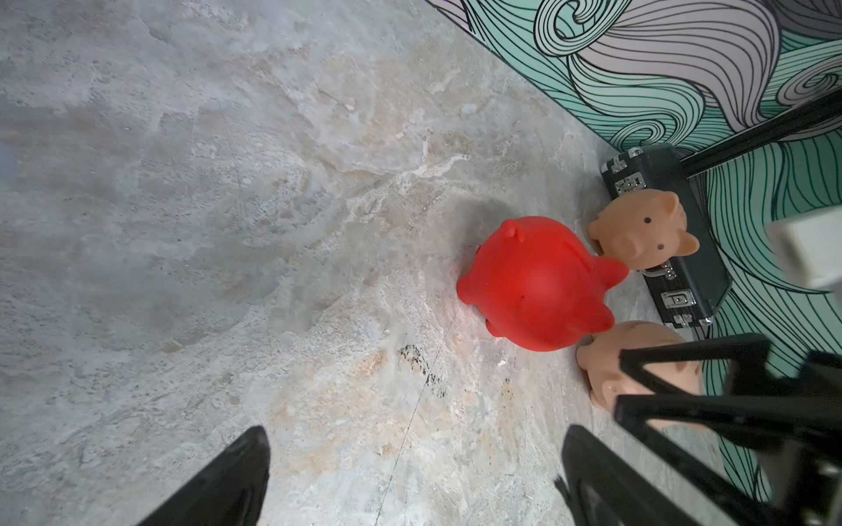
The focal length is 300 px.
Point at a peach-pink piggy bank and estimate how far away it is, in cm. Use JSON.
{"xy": [638, 229], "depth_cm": 39.6}
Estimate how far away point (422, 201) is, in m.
0.300
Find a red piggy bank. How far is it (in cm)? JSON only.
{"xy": [536, 282], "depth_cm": 24.2}
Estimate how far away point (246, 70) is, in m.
0.238
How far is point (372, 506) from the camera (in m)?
0.208
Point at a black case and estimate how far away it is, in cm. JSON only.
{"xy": [688, 286], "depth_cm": 48.3}
